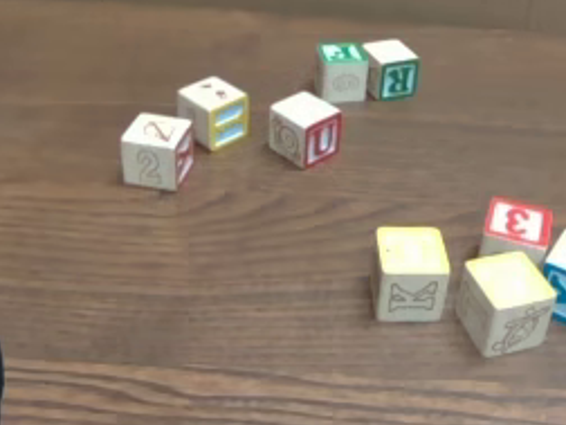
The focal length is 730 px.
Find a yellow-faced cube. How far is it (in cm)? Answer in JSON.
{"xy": [409, 266], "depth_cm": 31.6}
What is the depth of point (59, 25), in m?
0.574
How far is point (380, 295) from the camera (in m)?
0.318
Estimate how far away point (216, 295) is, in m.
0.336
